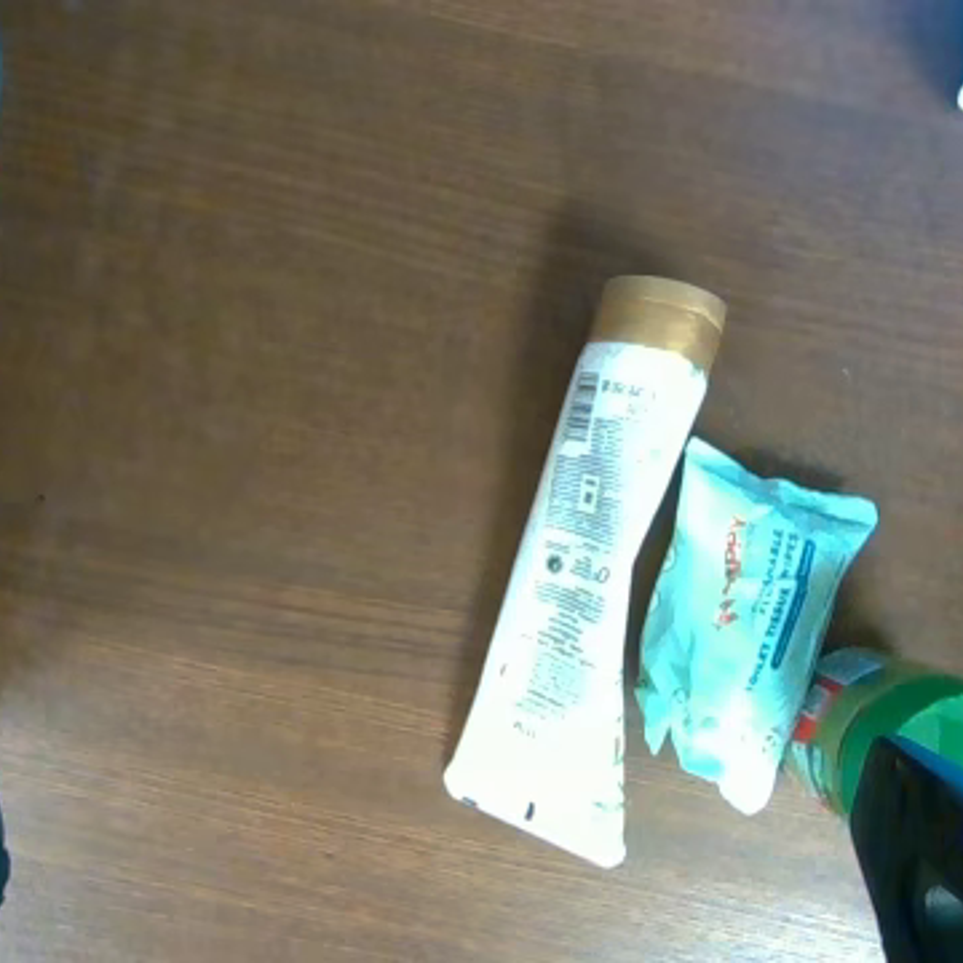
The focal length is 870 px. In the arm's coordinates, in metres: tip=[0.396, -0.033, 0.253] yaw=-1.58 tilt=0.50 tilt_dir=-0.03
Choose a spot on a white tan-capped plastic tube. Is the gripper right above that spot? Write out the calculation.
White tan-capped plastic tube: at (533, 771)
Going straight down, the gripper lands at: (422, 591)
Offset right in the picture: about 0.043 m
Offset up in the picture: about -0.065 m
Picture right, in the arm's axes = (cos(yaw), sin(yaw)) = (cos(-1.58), sin(-1.58)) = (-0.009, -1.000)
Picture up, in the arm's axes = (-sin(yaw), cos(yaw)) = (1.000, -0.009)
Move = offset right * picture right + offset up * picture up = 0.043 * (-0.009, -1.000) + (-0.065) * (1.000, -0.009) = (-0.065, -0.042) m
Target = tip + move = (0.396, -0.033) + (-0.065, -0.042) = (0.331, -0.075) m
Length of the move = sqrt((-0.065)^2 + (-0.042)^2) = 0.077 m
Lined up (within 0.02 m)? 0.077 >= 0.02, so no
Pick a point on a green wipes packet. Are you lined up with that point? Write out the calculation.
Green wipes packet: at (771, 536)
Going straight down, the gripper lands at: (422, 591)
Offset right in the picture: about 0.129 m
Offset up in the picture: about 0.024 m
Picture right, in the arm's axes = (cos(yaw), sin(yaw)) = (cos(-1.58), sin(-1.58)) = (-0.009, -1.000)
Picture up, in the arm's axes = (-sin(yaw), cos(yaw)) = (1.000, -0.009)
Move = offset right * picture right + offset up * picture up = 0.129 * (-0.009, -1.000) + 0.024 * (1.000, -0.009) = (0.023, -0.129) m
Target = tip + move = (0.396, -0.033) + (0.023, -0.129) = (0.419, -0.162) m
Length of the move = sqrt(0.023^2 + (-0.129)^2) = 0.131 m
Lined up (within 0.02 m)? 0.131 >= 0.02, so no
